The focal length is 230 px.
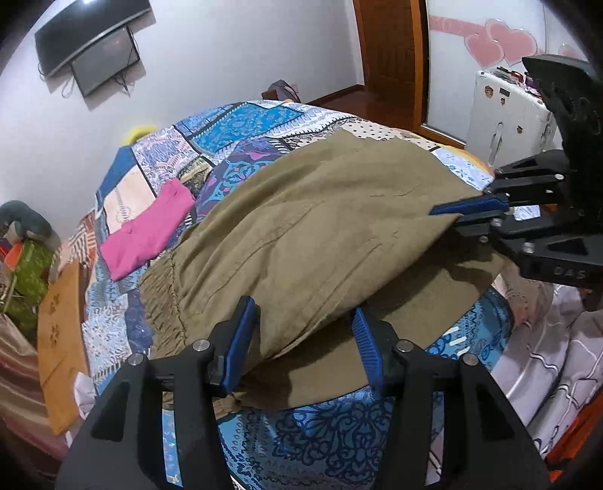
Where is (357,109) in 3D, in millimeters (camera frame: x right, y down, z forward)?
(480, -1172, 1748)

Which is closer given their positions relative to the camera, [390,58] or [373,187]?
[373,187]

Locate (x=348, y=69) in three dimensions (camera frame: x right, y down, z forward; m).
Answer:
(0.466, -1.752, 1.827)

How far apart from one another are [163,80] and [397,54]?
1.856 m

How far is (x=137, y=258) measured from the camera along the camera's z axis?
37.9 centimetres

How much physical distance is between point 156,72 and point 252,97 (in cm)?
76.0

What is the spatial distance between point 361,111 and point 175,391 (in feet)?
6.893

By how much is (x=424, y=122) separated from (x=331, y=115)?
1133 millimetres

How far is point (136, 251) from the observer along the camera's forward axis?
1.279ft

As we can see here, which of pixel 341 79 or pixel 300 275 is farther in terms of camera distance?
pixel 341 79

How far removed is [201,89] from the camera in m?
1.176

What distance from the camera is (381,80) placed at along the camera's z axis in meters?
1.743

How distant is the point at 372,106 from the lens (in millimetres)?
1760

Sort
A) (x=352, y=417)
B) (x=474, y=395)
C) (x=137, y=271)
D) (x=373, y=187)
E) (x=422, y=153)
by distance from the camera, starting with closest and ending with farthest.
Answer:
1. (x=474, y=395)
2. (x=352, y=417)
3. (x=373, y=187)
4. (x=422, y=153)
5. (x=137, y=271)

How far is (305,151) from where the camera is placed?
27.0 centimetres

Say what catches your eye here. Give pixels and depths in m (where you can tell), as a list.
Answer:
- patchwork bed (241, 124): 0.546 m
- folded pink garment (147, 234): 0.412 m
- wooden board (60, 339)

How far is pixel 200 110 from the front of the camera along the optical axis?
126.4 cm

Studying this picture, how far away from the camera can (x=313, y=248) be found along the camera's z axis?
0.410ft
